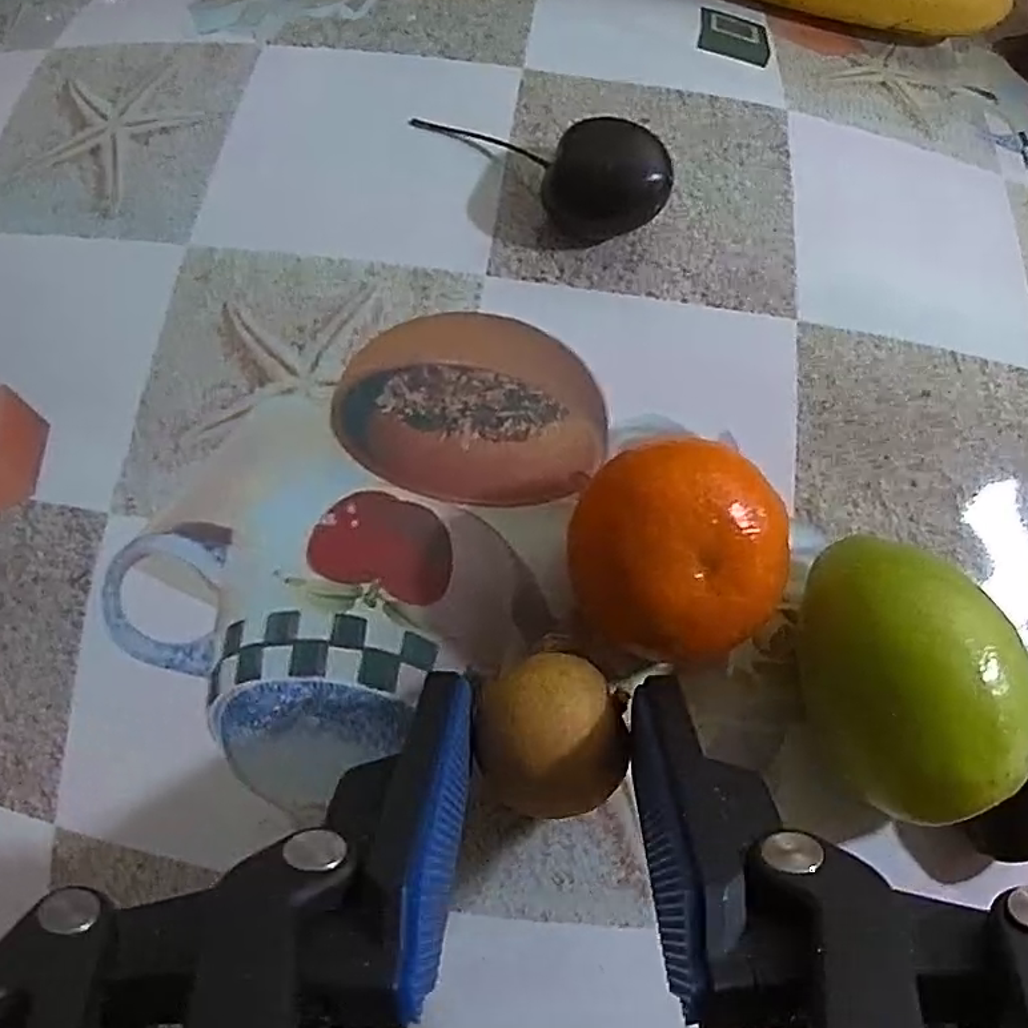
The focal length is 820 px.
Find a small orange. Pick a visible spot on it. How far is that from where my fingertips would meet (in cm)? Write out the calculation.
Where the fingertips would meet: at (539, 693), depth ≈ 13.1 cm
Small orange: at (678, 550), depth ≈ 11.7 cm
Ahead = object depth - fingertip depth = 11.7 - 13.1 = -1.4 cm
Right of the fingertips ≈ 2.0 cm
Down from the fingertips ≈ -2.5 cm
Straight-line distance = √(ahead² + right² + down²) = √((-1.4)² + 2.0² + (-2.5)²) = 3.5 cm
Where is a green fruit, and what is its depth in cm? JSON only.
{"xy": [915, 675], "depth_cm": 11.1}
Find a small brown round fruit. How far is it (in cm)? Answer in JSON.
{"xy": [553, 749], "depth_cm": 11.3}
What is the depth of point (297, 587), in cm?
14.0
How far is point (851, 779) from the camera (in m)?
0.121
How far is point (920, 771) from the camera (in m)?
0.110
